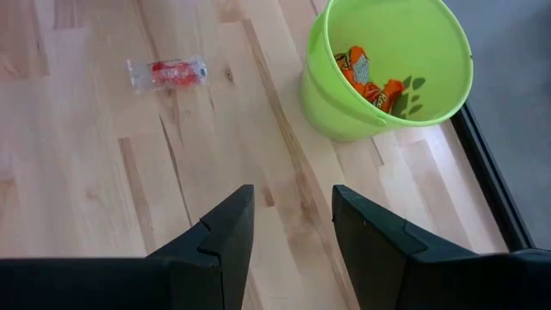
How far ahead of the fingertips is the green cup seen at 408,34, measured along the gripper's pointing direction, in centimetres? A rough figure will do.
~22 centimetres

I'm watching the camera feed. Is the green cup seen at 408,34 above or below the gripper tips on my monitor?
above

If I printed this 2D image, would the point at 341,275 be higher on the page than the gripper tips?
no

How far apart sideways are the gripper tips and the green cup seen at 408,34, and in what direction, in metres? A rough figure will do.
0.13 metres right

